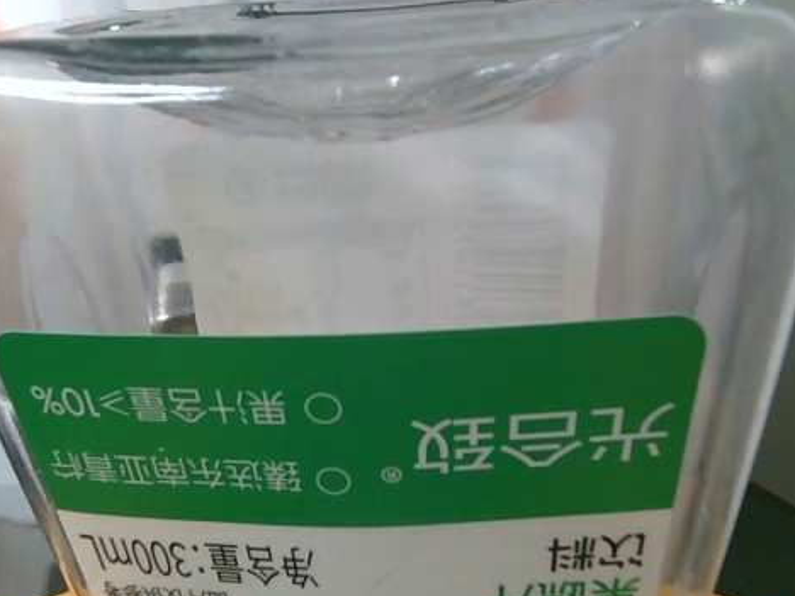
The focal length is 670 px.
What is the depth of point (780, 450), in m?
2.564
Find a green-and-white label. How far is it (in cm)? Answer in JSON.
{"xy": [371, 554], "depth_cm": 6.3}
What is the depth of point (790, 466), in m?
2.520
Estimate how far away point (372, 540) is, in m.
0.062
